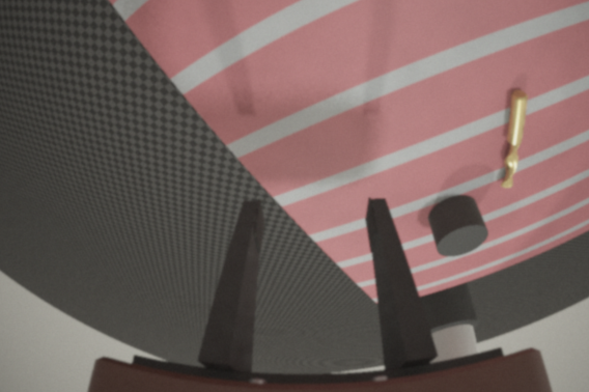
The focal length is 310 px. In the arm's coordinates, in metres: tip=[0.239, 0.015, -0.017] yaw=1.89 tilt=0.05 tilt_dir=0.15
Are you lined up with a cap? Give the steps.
Cap: at (457, 225)
Going straight down, the gripper lands at: (314, 162)
Offset right in the image ≈ 0.089 m
Offset up in the image ≈ -0.033 m
Image right, in the arm's axes = (cos(yaw), sin(yaw)) = (cos(1.89), sin(1.89)) = (-0.314, 0.949)
Image up, in the arm's axes = (-sin(yaw), cos(yaw)) = (-0.949, -0.314)
Move = offset right * image right + offset up * image up = 0.089 * (-0.314, 0.949) + (-0.033) * (-0.949, -0.314) = (0.003, 0.095) m
New position = tip + move = (0.239, 0.015) + (0.003, 0.095) = (0.242, 0.110) m
Distance to move = sqrt(0.003^2 + 0.095^2) = 0.095 m
Lined up (within 0.02 m)? 0.095 >= 0.02, so no
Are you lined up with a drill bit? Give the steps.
Drill bit: at (514, 134)
Going straight down, the gripper lands at: (314, 162)
Offset right in the image ≈ 0.113 m
Offset up in the image ≈ 0.028 m
Image right, in the arm's axes = (cos(yaw), sin(yaw)) = (cos(1.89), sin(1.89)) = (-0.314, 0.949)
Image up, in the arm's axes = (-sin(yaw), cos(yaw)) = (-0.949, -0.314)
Move = offset right * image right + offset up * image up = 0.113 * (-0.314, 0.949) + 0.028 * (-0.949, -0.314) = (-0.062, 0.098) m
New position = tip + move = (0.239, 0.015) + (-0.062, 0.098) = (0.177, 0.113) m
Distance to move = sqrt((-0.062)^2 + 0.098^2) = 0.116 m
Lined up (within 0.02 m)? 0.116 >= 0.02, so no
